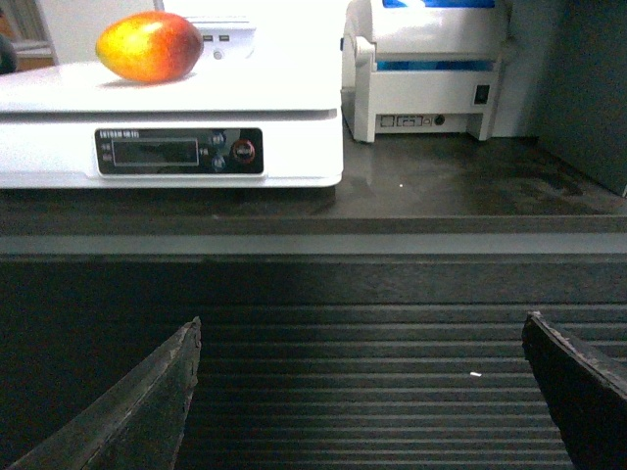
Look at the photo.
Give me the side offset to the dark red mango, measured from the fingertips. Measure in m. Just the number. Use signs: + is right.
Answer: -0.157
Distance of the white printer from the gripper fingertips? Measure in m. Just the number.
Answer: 0.431
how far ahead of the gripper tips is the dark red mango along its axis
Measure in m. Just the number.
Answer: 0.290
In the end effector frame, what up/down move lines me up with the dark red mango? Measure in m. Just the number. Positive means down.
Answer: -0.048
